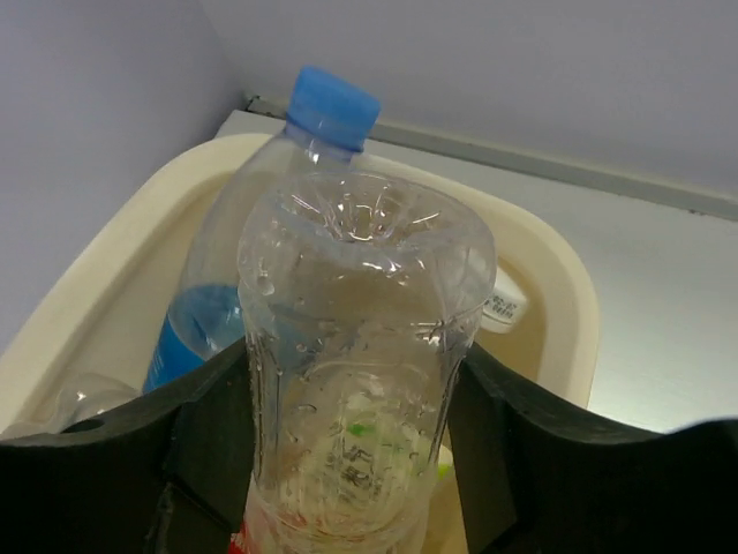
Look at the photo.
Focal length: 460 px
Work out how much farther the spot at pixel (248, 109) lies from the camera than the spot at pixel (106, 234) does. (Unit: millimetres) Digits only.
435
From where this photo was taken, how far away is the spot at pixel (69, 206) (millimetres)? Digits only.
465
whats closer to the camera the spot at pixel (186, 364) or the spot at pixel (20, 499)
spot at pixel (20, 499)
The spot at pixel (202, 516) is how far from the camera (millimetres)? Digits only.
89
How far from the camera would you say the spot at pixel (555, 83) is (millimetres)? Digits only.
432
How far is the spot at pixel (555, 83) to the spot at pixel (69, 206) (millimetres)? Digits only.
500
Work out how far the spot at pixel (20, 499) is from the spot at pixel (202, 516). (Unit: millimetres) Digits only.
47
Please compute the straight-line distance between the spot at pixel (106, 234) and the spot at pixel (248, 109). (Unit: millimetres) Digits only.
489
